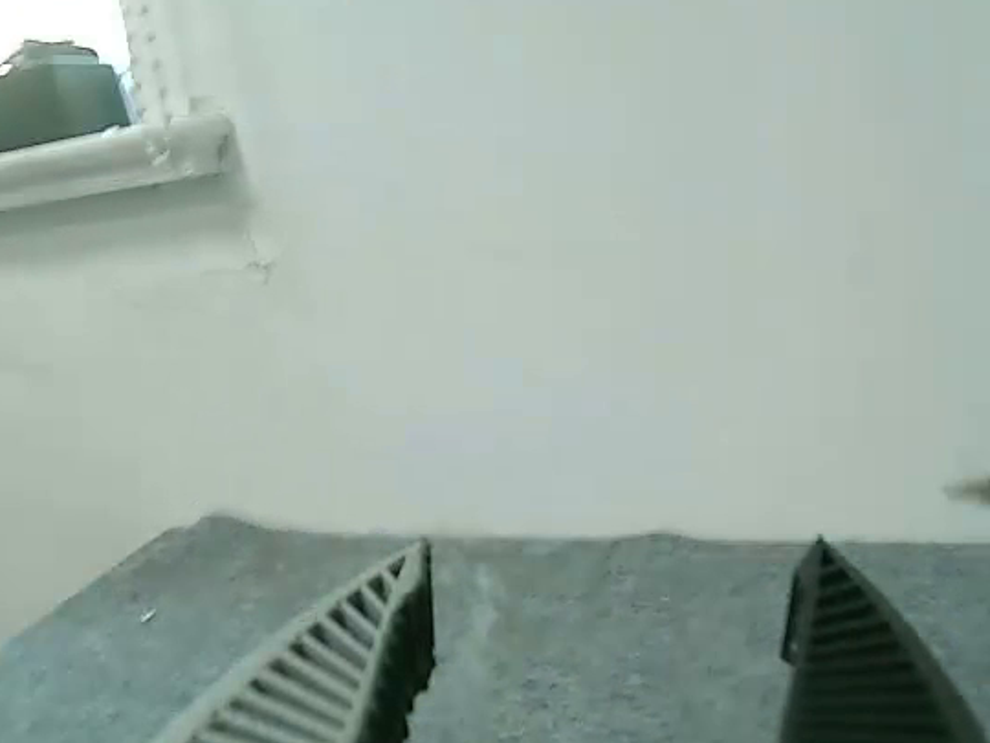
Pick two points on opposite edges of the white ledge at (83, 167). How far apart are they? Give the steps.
True span: about 3.3 cm
Edges: (78, 139), (88, 195)
Span in the image = sqrt((88 - 78)^2 + (195 - 139)^2) = 57 px
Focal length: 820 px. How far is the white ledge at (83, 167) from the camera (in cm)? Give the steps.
Depth = focal length * true span / span in the image = 820 * 3.3 / 57 = 47.5 cm
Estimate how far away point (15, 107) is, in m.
0.54
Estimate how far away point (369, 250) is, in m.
0.50
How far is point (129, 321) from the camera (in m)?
0.57
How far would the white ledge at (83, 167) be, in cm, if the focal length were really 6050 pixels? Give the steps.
Depth = focal length * true span / span in the image = 6050 * 3.3 / 57 = 350.3 cm
